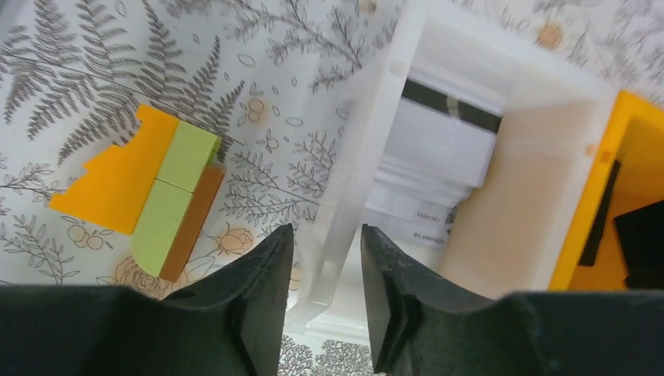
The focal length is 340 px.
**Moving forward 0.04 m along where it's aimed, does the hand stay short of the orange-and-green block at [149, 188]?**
no

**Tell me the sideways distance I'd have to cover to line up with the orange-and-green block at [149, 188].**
left: 0.089 m

